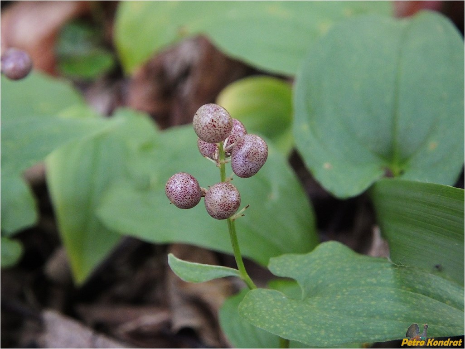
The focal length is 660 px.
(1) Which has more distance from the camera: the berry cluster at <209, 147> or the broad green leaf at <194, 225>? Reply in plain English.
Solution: Probably the broad green leaf.
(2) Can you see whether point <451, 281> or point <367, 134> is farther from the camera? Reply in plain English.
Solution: The more distant is point <367, 134>.
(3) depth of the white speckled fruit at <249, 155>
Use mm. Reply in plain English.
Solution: Its depth is about 84 millimetres.
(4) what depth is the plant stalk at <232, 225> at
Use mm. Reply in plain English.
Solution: Its depth is about 91 millimetres.
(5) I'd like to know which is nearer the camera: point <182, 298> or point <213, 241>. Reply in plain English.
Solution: I'd say point <213, 241>.
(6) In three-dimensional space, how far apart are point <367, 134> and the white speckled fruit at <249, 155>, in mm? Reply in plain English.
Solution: Around 53 millimetres.
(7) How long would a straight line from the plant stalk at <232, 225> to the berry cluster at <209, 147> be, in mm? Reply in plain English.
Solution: Somewhere around 11 millimetres.
